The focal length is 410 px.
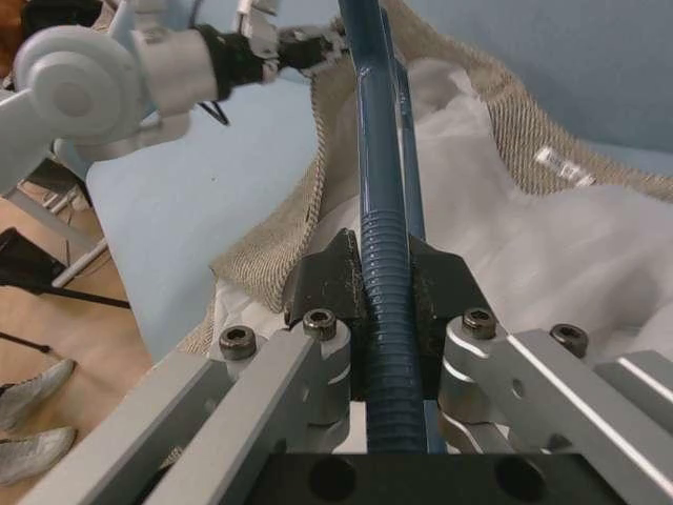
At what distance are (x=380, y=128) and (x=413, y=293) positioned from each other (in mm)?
83

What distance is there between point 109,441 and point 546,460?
0.272 feet

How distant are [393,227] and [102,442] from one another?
120 mm

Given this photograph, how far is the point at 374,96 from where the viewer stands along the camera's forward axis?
0.200 m

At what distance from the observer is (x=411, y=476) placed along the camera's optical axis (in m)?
0.073

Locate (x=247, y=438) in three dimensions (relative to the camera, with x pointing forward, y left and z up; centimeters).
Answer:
(7.7, 1.6, -3.5)

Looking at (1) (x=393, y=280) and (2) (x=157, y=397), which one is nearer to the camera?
(2) (x=157, y=397)

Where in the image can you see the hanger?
(380, 158)

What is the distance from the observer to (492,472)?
0.239 ft

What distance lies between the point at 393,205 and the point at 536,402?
0.096 metres

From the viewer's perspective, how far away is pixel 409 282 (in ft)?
0.504

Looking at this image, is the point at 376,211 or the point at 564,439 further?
the point at 376,211

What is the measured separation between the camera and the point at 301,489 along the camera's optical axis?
73 mm

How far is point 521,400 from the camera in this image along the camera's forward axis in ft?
0.326

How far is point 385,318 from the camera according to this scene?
0.141 meters

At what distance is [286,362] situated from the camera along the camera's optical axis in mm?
99

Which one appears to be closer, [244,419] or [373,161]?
[244,419]

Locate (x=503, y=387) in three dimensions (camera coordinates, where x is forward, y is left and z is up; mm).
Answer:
(105, -44, -34)
